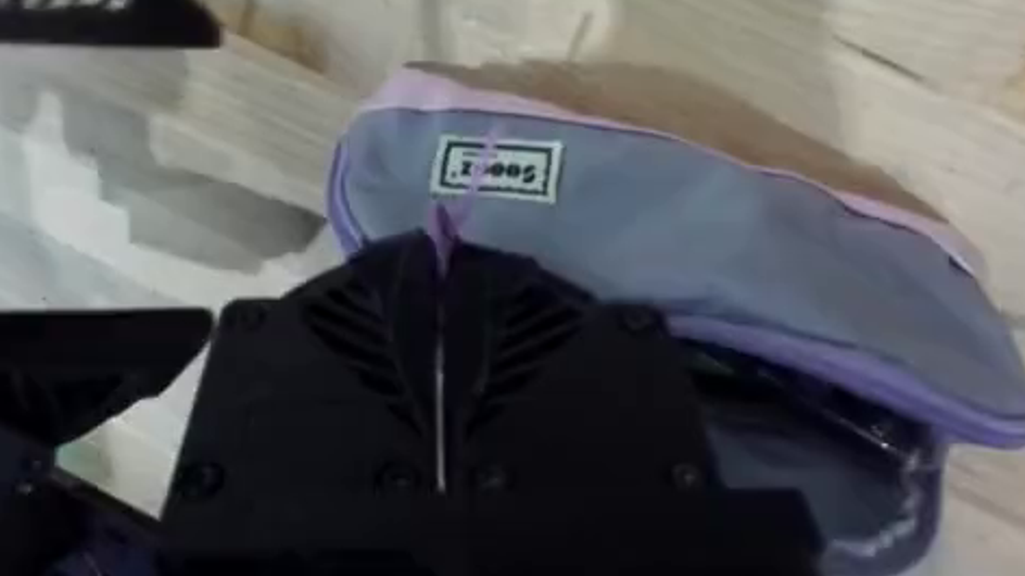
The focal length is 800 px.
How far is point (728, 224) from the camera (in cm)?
22.5
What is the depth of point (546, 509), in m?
0.103
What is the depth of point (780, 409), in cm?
23.5
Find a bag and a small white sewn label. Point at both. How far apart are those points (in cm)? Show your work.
Bag: at (815, 292), depth ≈ 21.3 cm
Small white sewn label: at (522, 168), depth ≈ 24.7 cm
Difference across the image ≈ 8.3 cm
Depth difference = 24.7 - 21.3 = 3.4 cm
Straight-line distance = √(difference across the image² + depth difference²) = √(8.3² + 3.4²) = 9.0 cm
